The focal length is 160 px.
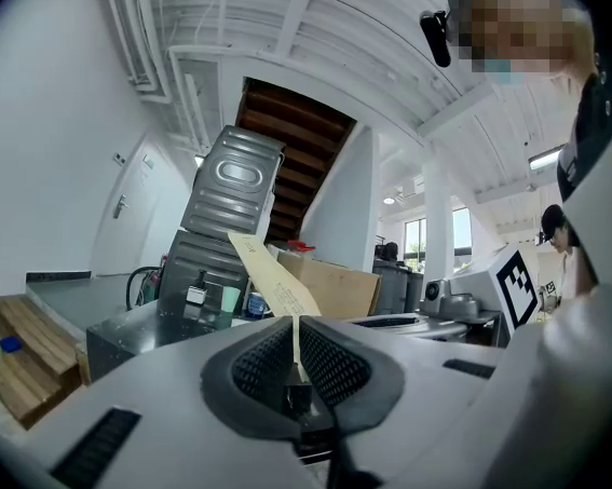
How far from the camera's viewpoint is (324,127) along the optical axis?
5.128 ft

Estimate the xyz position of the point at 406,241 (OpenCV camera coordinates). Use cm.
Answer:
(466.0, -12.4, 696.7)

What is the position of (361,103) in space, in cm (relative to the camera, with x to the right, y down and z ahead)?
(52.1, -127.7, 115.8)

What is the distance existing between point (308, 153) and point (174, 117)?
78.35 inches

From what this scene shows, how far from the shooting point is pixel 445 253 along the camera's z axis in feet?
4.292

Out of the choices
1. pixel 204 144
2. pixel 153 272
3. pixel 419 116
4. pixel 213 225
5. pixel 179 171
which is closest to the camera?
pixel 213 225

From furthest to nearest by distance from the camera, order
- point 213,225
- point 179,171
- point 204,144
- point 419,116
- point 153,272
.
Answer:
point 179,171 > point 204,144 > point 419,116 > point 153,272 > point 213,225

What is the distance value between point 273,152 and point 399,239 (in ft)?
22.751

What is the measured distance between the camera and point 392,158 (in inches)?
108.59

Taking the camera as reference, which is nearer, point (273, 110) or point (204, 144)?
point (273, 110)

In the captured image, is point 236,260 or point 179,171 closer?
point 236,260

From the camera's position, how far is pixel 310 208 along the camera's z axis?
2579 millimetres

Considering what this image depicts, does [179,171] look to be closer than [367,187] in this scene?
No

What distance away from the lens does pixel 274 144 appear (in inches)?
41.41

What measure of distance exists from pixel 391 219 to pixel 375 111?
604.7 cm

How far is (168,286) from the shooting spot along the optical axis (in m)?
0.751

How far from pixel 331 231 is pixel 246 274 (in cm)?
112.6

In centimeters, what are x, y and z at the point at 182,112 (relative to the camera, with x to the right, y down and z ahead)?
(-152.9, -166.2, 136.4)

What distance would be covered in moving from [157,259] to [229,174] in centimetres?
299.4

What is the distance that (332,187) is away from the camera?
80.70 inches

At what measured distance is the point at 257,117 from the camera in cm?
142.6

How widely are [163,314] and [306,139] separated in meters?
1.923

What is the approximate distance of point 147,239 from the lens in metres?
2.072
